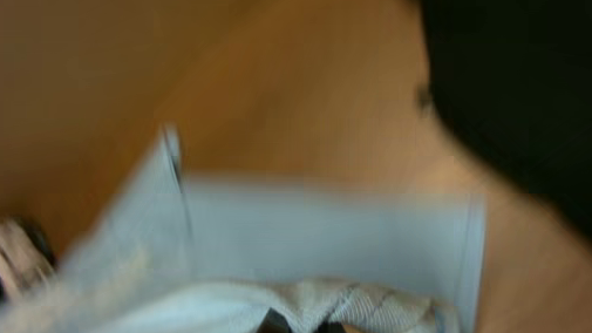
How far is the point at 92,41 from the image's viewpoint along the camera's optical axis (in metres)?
0.515

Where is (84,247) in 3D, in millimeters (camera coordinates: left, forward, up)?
(376, 675, -146)

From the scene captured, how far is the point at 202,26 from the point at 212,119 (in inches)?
5.56

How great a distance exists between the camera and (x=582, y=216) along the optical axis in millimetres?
370

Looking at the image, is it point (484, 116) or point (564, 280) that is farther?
point (484, 116)

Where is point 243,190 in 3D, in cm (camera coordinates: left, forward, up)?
(7.7, 56.0, -3.6)

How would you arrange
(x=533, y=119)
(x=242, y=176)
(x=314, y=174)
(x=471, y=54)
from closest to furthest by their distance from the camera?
(x=533, y=119), (x=471, y=54), (x=314, y=174), (x=242, y=176)

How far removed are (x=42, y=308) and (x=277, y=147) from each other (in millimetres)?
476

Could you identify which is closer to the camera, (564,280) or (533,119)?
(564,280)

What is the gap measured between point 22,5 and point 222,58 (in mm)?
270

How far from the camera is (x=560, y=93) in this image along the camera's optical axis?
396mm

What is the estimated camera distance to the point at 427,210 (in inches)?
17.41

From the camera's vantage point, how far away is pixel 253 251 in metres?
0.532

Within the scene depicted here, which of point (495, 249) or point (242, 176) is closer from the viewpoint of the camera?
point (495, 249)

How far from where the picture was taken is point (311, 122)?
532 mm

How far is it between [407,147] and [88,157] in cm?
58.7

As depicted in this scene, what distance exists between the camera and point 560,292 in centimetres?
37.1

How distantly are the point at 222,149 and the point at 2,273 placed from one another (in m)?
0.450

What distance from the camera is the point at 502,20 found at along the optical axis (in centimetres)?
43.6

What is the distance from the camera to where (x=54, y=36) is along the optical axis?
48.2 cm

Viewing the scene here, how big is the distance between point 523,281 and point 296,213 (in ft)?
0.902

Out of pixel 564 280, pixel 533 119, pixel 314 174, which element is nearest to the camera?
pixel 564 280

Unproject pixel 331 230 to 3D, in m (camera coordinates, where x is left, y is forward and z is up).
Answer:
(-0.046, 0.489, -0.083)
